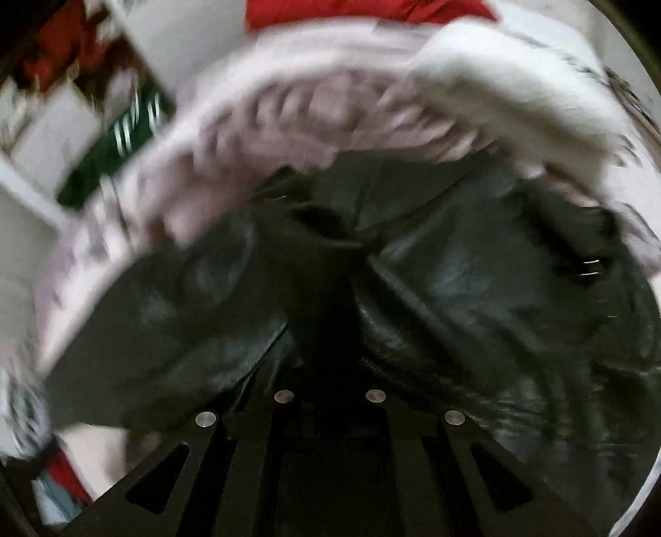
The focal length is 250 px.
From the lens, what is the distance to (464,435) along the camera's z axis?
60 mm

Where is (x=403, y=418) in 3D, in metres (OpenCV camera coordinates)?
(0.024, 0.045, 0.071)

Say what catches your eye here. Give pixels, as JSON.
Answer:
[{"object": "jacket", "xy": [474, 289]}, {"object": "red cloth", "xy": [364, 13]}, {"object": "white fleecy garment", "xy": [512, 94]}]

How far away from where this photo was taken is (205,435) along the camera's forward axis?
6.0 centimetres

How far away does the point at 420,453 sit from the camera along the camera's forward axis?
0.055m

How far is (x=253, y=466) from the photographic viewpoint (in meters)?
0.051

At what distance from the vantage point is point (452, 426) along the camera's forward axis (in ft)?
0.209

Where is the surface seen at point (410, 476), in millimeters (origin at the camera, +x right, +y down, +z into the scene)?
(20, 50, 47)

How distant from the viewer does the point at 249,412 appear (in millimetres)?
76

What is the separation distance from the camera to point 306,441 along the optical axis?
7.0 cm

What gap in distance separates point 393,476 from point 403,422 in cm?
2.2

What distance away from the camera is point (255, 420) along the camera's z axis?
0.072m
